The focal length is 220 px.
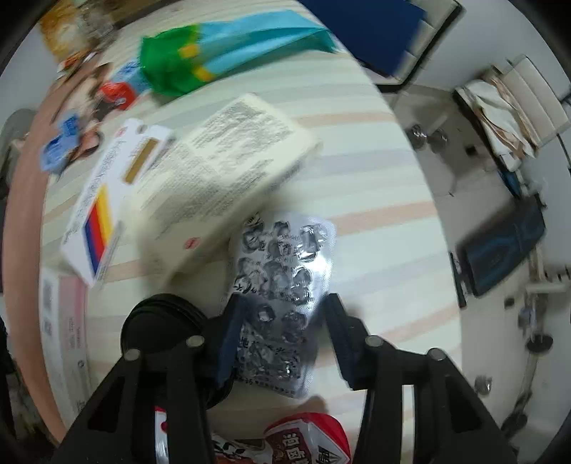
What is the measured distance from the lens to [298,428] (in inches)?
4.43

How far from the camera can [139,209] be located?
134 millimetres

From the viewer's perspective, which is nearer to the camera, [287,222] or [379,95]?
[287,222]

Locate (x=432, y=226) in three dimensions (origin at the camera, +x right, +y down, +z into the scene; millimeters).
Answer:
(116, -13, 141)

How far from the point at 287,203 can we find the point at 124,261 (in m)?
0.129

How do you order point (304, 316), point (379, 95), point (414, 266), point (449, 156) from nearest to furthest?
1. point (304, 316)
2. point (414, 266)
3. point (379, 95)
4. point (449, 156)

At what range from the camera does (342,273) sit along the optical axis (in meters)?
0.135

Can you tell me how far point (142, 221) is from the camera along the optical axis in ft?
0.430

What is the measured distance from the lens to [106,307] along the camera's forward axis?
130 mm

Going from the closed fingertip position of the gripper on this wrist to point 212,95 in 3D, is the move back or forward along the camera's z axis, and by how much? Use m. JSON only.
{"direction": "forward", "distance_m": 0.031}

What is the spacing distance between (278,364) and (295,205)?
9.9 cm

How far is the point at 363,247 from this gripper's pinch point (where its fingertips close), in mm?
62

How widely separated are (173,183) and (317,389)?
169mm

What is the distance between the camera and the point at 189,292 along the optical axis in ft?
0.453

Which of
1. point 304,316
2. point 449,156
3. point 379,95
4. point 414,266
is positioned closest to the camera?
point 304,316

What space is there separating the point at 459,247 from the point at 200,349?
1.247 m

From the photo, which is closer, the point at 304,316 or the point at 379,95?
the point at 304,316

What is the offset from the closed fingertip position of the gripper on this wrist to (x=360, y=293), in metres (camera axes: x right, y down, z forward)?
(0.049, -0.004, 0.004)

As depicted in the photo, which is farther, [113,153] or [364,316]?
[113,153]

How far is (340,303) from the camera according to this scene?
0.103 metres

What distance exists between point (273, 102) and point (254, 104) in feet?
0.062

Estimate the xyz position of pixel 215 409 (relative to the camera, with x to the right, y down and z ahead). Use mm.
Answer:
(-48, 121, 122)

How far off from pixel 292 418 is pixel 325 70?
0.978 ft

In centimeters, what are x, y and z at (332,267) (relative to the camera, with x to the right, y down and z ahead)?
(3.2, 1.5, 13.6)

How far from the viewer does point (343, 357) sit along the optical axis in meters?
0.076

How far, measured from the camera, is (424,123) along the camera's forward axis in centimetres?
98.8

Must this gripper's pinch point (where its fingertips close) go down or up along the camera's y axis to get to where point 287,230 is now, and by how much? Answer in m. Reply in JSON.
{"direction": "up", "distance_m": 0.044}
